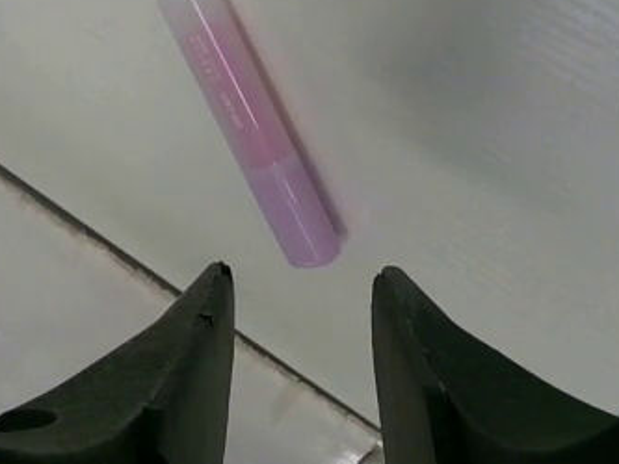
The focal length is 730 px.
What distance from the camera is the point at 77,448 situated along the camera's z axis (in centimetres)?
6.1

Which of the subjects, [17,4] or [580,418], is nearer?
[580,418]

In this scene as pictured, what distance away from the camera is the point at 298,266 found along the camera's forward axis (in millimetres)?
284

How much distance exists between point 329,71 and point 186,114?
0.072 m

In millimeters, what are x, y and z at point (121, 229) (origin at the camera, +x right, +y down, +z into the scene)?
(-91, -2, 358)

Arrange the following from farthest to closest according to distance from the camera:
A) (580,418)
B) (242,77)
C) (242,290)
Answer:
1. (242,290)
2. (242,77)
3. (580,418)

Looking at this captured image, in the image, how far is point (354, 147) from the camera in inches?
10.09

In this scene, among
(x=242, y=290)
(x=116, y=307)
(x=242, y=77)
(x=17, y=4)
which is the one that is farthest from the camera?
(x=116, y=307)

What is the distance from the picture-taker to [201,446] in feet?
0.348

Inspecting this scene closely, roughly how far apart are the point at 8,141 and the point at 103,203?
60 mm

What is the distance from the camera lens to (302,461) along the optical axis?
0.395m

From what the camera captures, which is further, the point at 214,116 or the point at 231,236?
the point at 231,236

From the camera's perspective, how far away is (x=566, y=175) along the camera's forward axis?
22.3 centimetres

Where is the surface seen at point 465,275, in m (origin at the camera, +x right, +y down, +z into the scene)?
(0.057, 0.016, 0.268)

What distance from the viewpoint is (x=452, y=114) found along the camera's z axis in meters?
0.229

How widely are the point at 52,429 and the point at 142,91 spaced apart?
0.783 feet

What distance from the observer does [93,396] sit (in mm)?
84

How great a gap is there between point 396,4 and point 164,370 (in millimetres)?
156

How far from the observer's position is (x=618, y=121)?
0.204 meters

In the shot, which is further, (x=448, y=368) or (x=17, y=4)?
(x=17, y=4)

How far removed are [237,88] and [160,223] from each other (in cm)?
10.8

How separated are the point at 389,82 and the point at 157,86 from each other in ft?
0.333

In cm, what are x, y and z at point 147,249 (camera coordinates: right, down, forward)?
(-7.8, 0.8, 35.8)
